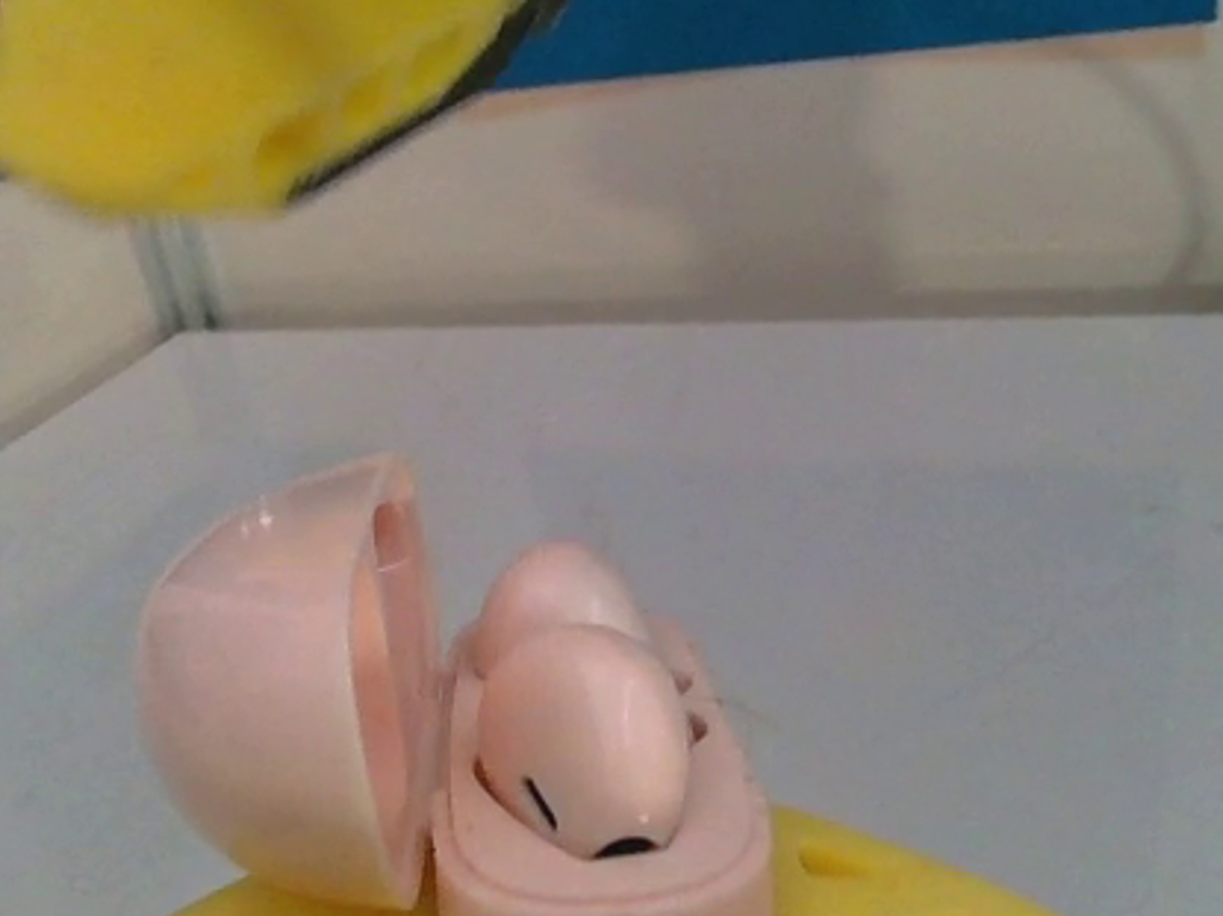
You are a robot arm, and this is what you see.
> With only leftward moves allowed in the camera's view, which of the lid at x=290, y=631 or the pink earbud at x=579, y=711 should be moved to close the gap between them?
The pink earbud.
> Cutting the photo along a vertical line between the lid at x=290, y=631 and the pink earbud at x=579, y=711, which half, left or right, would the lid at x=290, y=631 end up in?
Left.
